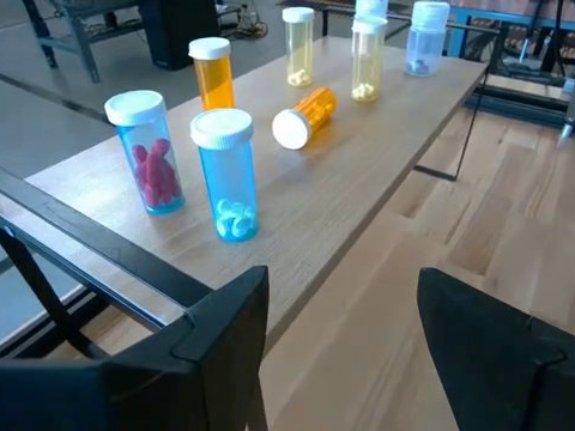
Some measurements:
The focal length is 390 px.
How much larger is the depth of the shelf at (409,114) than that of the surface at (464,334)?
Roughly 9.2 in.
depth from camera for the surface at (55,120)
Roughly 104.1 in.
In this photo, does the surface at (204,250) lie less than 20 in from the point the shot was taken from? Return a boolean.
True
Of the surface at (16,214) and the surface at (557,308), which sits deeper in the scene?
The surface at (557,308).
